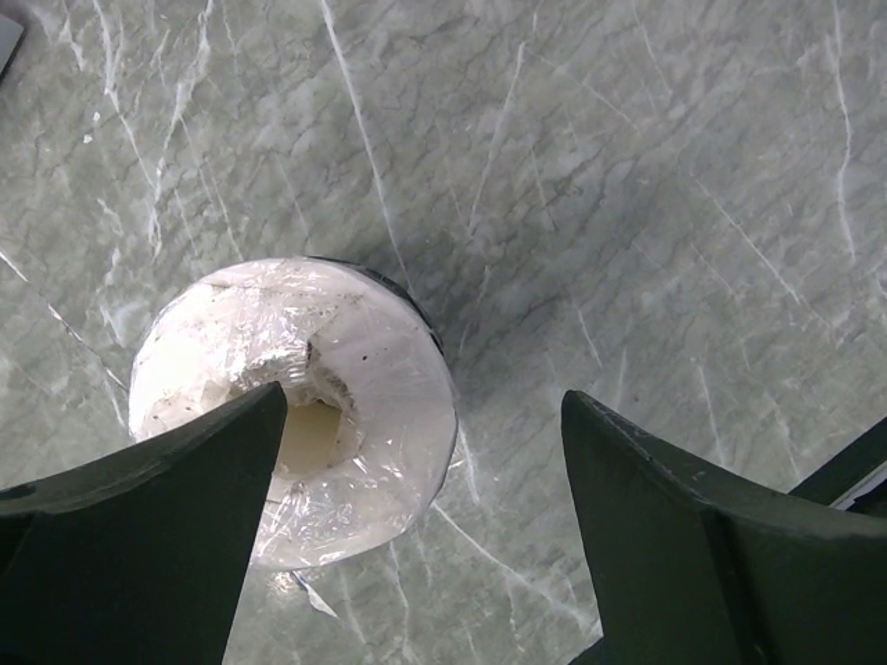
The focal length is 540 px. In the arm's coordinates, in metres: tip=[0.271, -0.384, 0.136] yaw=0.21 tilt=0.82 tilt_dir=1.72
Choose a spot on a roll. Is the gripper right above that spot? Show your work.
Roll: pixel (347, 342)
Where the gripper would land: (419, 389)
Error right in the image ≈ -0.021 m
Error up in the image ≈ 0.015 m
Image right, in the arm's axes = (cos(yaw), sin(yaw)) = (cos(0.21), sin(0.21)) = (0.978, 0.208)
Image up, in the arm's axes = (-sin(yaw), cos(yaw)) = (-0.208, 0.978)
Move = error right × image right + error up × image up = -0.021 × (0.978, 0.208) + 0.015 × (-0.208, 0.978) = (-0.024, 0.010) m
New position = tip + move = (0.271, -0.384) + (-0.024, 0.010) = (0.247, -0.374) m
Distance to move = √((-0.024)² + 0.010²) = 0.026 m
Lined up (within 0.02 m)? 0.026 ≥ 0.02, so no
